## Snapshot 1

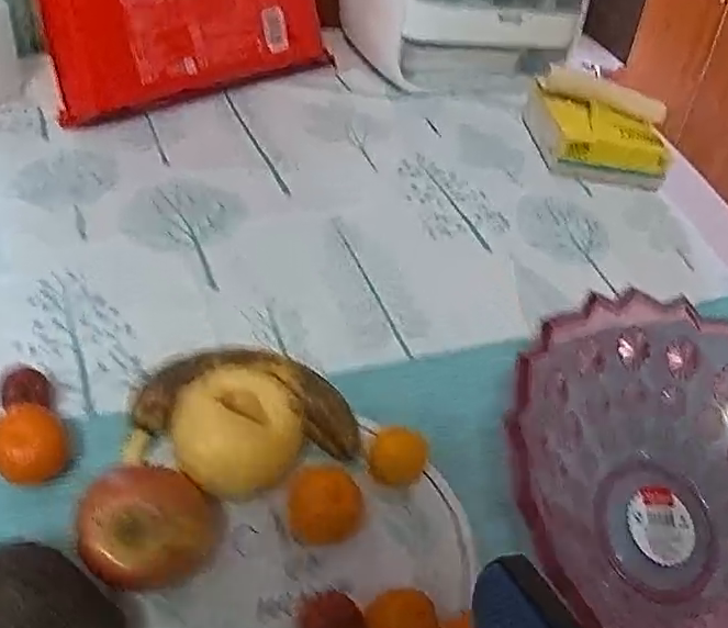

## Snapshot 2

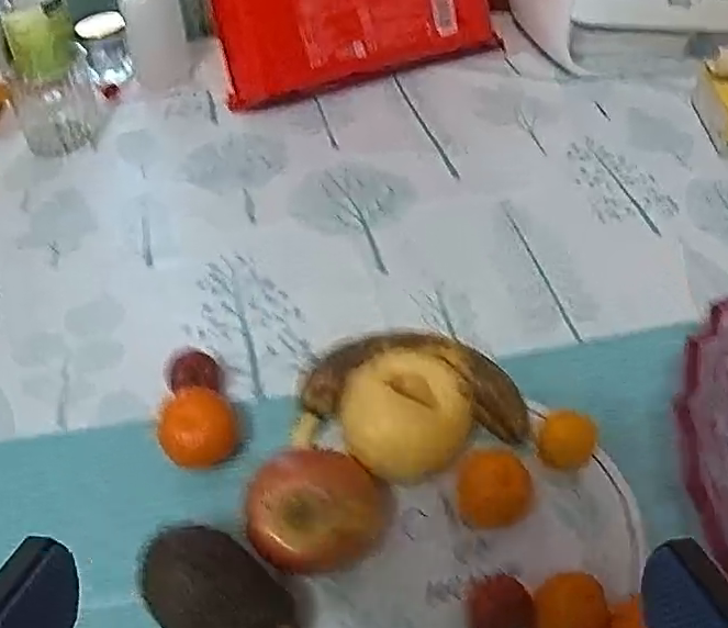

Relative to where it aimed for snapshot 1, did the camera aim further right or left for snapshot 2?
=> left
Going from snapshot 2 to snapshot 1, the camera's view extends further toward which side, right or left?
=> right
